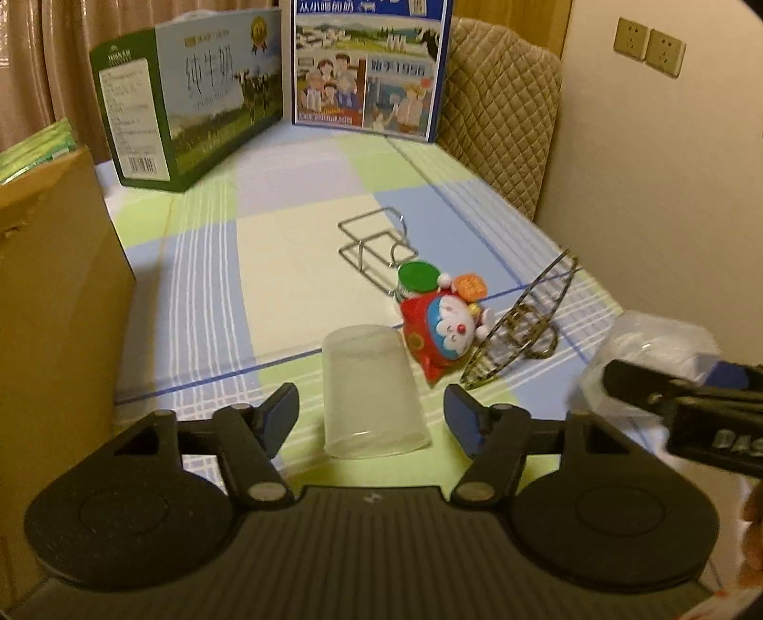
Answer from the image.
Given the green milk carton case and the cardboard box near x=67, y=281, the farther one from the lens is the green milk carton case.
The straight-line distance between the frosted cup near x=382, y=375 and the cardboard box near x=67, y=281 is 7.7 inches.
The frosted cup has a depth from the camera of 7.9 inches.
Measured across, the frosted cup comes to 2.1 inches.
